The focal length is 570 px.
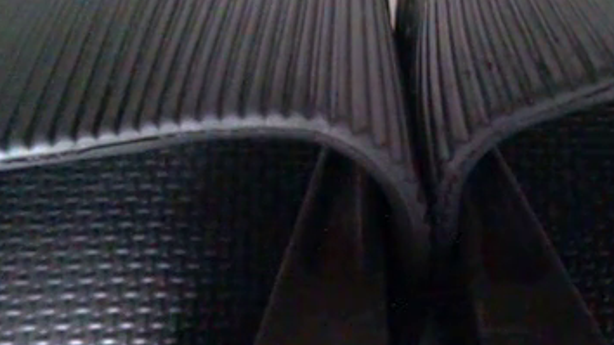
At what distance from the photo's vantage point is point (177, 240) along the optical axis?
113 millimetres

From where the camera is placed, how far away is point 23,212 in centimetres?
10.9

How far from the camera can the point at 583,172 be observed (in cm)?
10.7

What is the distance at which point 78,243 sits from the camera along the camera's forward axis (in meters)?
0.112

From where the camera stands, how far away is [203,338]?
0.340ft

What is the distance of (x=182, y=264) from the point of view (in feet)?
0.364

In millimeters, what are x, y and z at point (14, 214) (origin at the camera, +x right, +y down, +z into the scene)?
(-52, 7, 108)

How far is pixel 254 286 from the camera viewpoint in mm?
108

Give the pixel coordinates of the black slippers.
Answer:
[210,33]

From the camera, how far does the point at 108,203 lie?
0.116 metres

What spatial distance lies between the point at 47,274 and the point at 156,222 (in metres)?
0.020

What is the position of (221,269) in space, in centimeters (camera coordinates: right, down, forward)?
(-1.6, 1.8, 11.0)

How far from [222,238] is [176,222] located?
0.010 m

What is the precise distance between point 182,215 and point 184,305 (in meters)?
0.018
